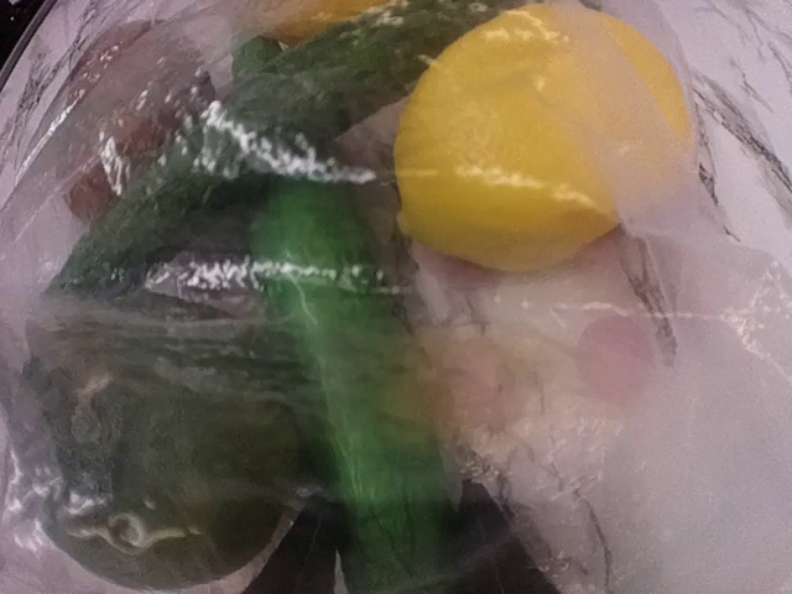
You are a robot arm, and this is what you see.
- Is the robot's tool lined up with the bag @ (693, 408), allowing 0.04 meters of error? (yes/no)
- no
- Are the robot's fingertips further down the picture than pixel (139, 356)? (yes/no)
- yes
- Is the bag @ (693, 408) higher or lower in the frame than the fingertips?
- higher
